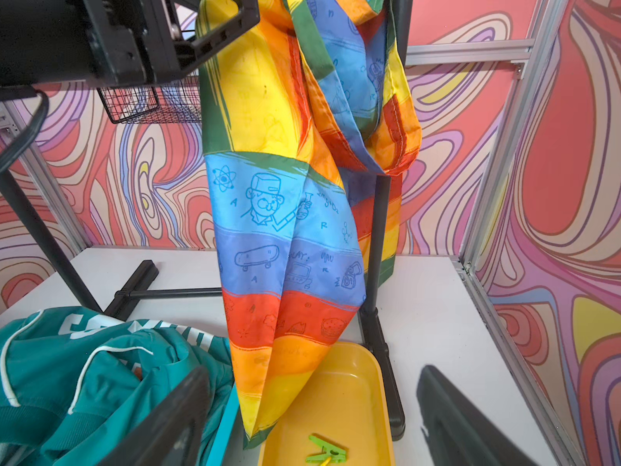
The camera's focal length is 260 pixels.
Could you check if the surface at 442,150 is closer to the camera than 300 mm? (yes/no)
No
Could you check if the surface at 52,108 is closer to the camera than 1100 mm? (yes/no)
Yes
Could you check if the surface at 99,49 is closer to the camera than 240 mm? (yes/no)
Yes
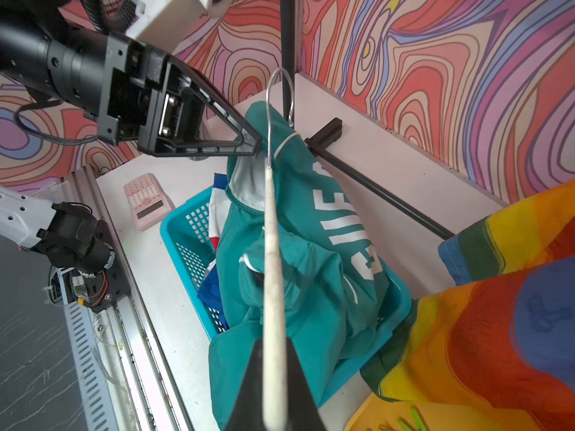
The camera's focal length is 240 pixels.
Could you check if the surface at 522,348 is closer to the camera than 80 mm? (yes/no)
No
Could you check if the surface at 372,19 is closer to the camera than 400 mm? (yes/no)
No
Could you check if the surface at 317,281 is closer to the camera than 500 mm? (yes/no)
Yes
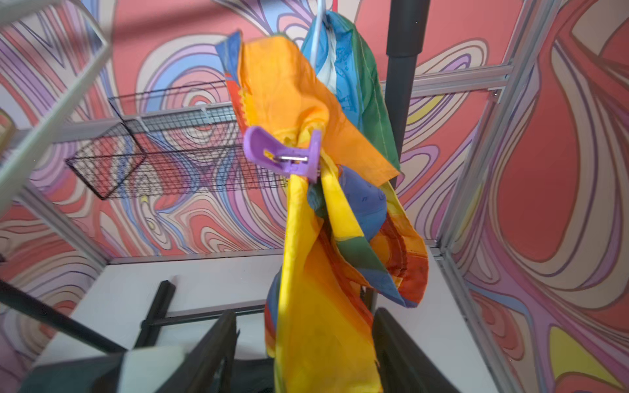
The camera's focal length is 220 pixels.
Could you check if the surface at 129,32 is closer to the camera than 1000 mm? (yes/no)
Yes
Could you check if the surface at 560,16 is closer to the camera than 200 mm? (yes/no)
No
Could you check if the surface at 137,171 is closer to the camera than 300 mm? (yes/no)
No
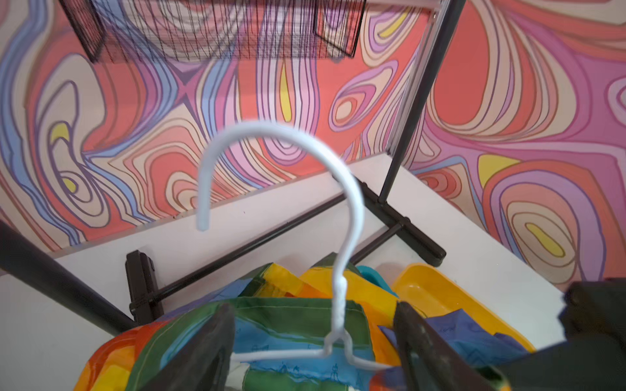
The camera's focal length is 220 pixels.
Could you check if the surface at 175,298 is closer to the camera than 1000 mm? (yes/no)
Yes
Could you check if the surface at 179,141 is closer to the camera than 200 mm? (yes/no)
No
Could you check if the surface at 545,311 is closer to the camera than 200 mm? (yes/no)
No
